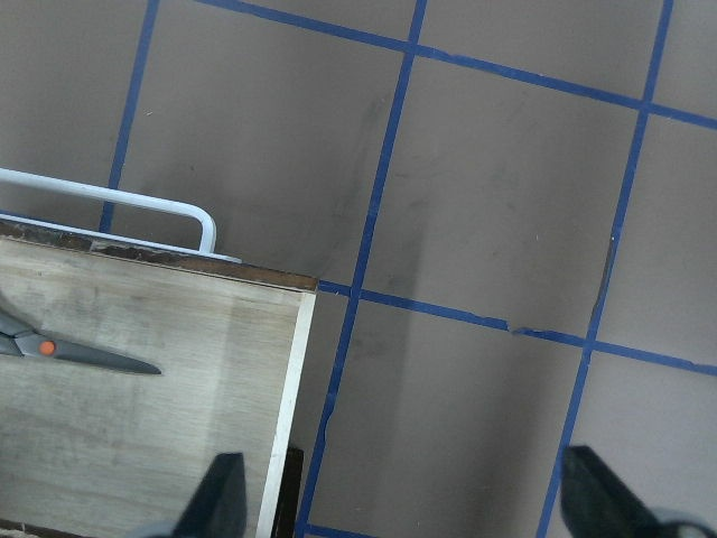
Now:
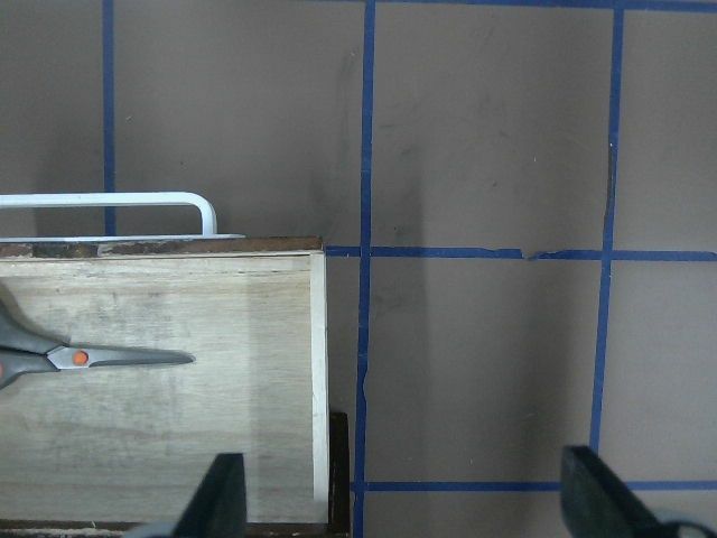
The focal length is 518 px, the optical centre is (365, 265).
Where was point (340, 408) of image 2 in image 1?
[298, 445]
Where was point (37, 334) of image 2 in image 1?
[9, 314]
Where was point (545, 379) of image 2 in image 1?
[506, 454]
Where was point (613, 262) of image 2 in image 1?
[593, 352]
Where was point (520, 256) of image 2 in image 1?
[505, 328]
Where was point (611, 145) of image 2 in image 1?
[612, 238]
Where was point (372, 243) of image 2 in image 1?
[363, 286]
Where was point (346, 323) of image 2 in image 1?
[322, 360]
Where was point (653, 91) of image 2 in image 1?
[662, 195]
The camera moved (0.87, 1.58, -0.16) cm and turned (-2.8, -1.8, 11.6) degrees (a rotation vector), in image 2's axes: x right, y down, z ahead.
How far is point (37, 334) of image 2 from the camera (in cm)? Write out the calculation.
In image 1: (9, 314)
Lens distortion: small
Corrected for the turn = (9, 314) rotated by (2.8, 1.8, -11.6) degrees = (49, 355)
Shift in y = 355 − 334 = 21 px
Pixels from centre = 355 − 265 = 90 px
Depth = (focal length × move down − pixels from centre × move ahead) ÷ shift = (518 × 1.58 − 90 × (-0.16)) ÷ 21 = (818.44 − (-14.4)) ÷ 21 = 832.84 ÷ 21 = 39.7 cm
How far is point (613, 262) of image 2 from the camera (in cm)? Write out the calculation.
In image 1: (593, 352)
Lens distortion: small
Corrected for the turn = (593, 352) rotated by (2.8, 1.8, -11.6) degrees = (622, 278)
Shift in y = 278 − 262 = 16 px
Pixels from centre = 278 − 265 = 13 px
Depth = (focal length × move down − pixels from centre × move ahead) ÷ shift = (518 × 1.58 − 13 × (-0.16)) ÷ 16 = (818.44 − (-2.08)) ÷ 16 = 820.52 ÷ 16 = 51.3 cm
